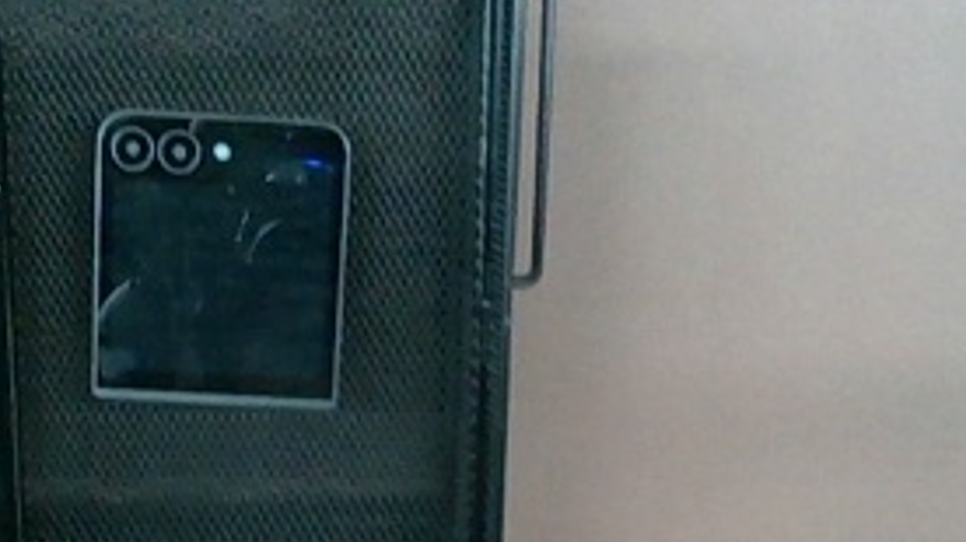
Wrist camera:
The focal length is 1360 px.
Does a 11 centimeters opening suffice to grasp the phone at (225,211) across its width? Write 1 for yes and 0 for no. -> 1
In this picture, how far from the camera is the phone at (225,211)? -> Roughly 15.1 inches from the viewpoint.
